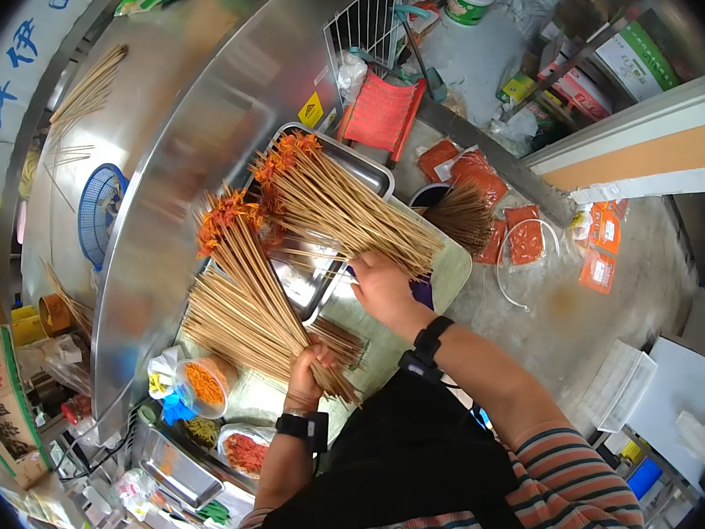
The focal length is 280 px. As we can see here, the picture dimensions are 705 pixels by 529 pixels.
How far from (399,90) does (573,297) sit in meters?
1.23

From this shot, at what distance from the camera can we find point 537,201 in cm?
105.4

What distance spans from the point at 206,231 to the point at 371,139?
614mm

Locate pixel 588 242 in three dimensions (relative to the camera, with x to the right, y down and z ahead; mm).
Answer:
(1192, -109, 1013)

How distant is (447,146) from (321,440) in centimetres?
112.8

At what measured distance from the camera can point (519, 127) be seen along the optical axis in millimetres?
1130

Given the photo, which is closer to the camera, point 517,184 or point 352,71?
point 352,71

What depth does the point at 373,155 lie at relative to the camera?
3.547ft

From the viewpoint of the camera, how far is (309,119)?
0.68m

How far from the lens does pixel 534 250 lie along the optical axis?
106.6 cm

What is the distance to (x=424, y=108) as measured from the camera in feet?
3.34

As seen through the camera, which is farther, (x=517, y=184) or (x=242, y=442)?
(x=517, y=184)

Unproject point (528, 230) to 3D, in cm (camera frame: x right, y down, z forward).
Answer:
(79.2, -15.2, 106.0)

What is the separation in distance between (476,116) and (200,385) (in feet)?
5.64

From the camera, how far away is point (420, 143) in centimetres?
106.0

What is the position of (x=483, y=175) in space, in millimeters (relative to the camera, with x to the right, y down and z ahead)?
(547, -373, 1024)

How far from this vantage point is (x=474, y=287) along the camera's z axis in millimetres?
1134

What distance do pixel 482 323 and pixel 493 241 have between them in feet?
1.22

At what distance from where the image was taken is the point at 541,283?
3.537 feet

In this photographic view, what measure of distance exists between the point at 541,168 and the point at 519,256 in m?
0.42
